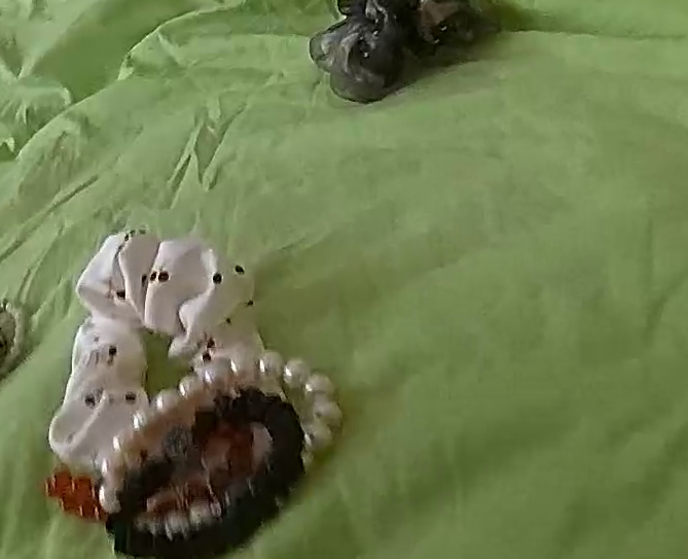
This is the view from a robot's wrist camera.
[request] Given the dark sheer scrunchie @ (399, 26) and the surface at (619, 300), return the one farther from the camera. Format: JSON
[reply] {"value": "dark sheer scrunchie @ (399, 26)"}
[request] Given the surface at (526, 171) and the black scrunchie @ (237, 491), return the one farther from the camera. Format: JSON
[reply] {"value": "surface at (526, 171)"}
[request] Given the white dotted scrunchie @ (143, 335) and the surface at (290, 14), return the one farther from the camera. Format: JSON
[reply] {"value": "surface at (290, 14)"}
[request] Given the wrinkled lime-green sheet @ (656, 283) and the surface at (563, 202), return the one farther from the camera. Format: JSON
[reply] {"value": "surface at (563, 202)"}
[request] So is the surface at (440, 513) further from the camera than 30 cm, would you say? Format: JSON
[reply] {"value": false}
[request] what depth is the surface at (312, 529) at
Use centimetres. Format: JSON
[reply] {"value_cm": 15.9}
